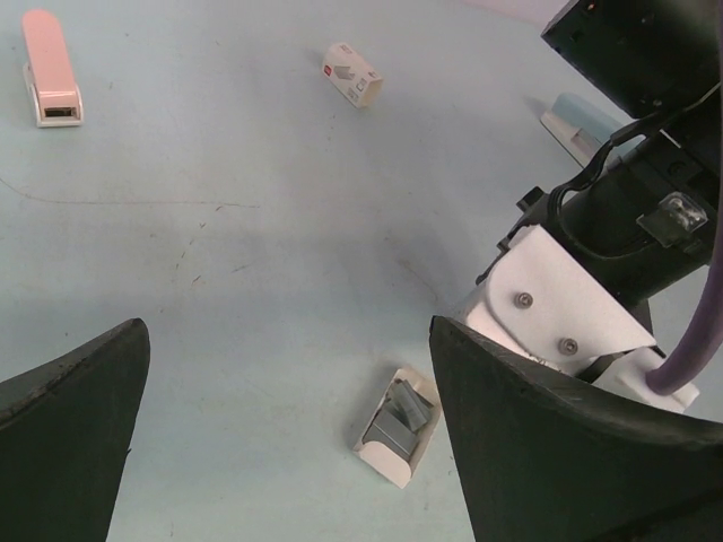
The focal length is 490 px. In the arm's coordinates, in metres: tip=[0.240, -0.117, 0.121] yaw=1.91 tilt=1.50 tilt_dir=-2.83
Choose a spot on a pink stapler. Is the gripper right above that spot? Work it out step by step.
Pink stapler: at (50, 79)
Going straight down, the gripper lands at: (214, 439)
Gap right in the image: about -0.125 m
Gap up in the image: about 0.193 m
Image right, in the arm's axes = (cos(yaw), sin(yaw)) = (cos(1.91), sin(1.91)) = (-0.333, 0.943)
Image up, in the arm's axes = (-sin(yaw), cos(yaw)) = (-0.943, -0.333)
Move = gap right * image right + gap up * image up = -0.125 * (-0.333, 0.943) + 0.193 * (-0.943, -0.333) = (-0.140, -0.182) m
New position = tip + move = (0.240, -0.117) + (-0.140, -0.182) = (0.100, -0.299) m
Length of the move = sqrt((-0.140)^2 + (-0.182)^2) = 0.230 m
Lined up (within 0.02 m)? 0.230 >= 0.02, so no
